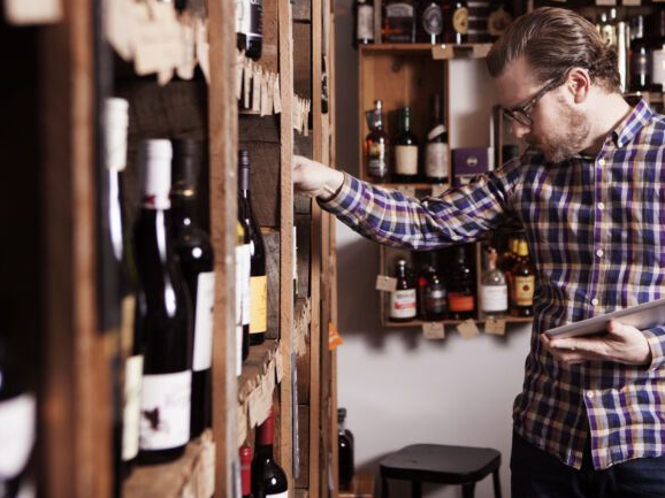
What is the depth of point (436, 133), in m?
3.223
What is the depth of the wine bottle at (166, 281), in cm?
80.4
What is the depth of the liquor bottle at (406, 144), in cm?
321.3
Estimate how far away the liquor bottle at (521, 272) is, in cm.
325.0
